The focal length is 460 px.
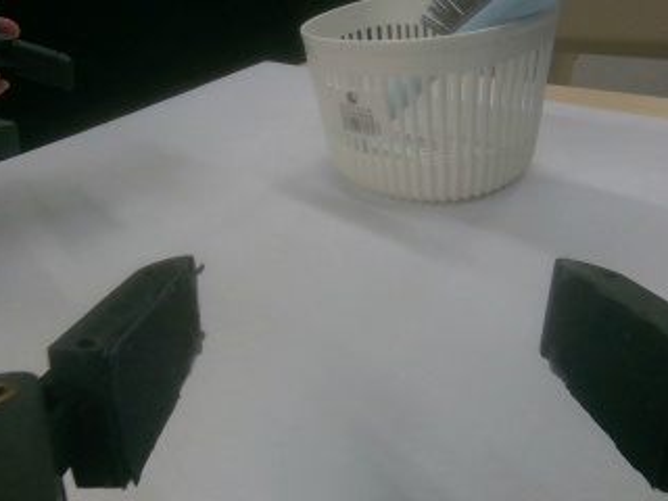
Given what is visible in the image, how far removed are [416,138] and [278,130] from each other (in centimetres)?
20.4

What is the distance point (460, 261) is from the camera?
9.71 inches

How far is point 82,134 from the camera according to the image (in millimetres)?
518

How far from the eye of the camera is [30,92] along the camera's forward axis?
505mm

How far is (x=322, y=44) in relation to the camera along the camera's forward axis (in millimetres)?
264

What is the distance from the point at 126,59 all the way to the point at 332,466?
0.56 meters

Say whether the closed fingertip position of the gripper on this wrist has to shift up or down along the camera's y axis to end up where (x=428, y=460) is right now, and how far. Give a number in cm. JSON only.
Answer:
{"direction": "down", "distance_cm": 6.9}

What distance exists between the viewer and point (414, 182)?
28.6 centimetres

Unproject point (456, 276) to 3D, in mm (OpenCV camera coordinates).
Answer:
(64, 14, 238)

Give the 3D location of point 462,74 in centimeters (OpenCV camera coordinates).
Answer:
(6.8, -9.4, 24.1)

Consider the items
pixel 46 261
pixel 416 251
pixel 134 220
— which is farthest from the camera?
pixel 134 220

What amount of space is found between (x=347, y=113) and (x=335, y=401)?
0.578 ft

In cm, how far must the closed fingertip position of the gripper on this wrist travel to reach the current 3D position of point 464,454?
9.1

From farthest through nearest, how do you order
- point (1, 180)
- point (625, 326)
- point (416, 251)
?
point (1, 180) > point (416, 251) > point (625, 326)

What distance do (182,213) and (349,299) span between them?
0.534 feet

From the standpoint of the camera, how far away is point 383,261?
0.26 meters

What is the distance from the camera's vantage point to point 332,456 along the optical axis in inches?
6.63

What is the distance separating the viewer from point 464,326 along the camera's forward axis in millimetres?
210

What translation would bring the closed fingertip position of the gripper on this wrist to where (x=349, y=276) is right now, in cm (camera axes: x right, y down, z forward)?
(0.1, 0.8, 13.8)

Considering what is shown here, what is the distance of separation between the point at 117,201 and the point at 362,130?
21.2 cm

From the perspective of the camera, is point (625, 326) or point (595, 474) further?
point (595, 474)

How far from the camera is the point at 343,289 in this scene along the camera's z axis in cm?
24.3

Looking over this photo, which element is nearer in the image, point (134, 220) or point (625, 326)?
point (625, 326)

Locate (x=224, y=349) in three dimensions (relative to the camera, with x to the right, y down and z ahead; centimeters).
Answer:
(-5.3, 4.8, 22.0)

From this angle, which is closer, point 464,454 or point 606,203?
point 464,454

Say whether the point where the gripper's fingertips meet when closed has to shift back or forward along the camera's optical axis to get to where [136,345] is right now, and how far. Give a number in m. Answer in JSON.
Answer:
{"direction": "back", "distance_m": 0.042}

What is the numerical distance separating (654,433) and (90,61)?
627 mm
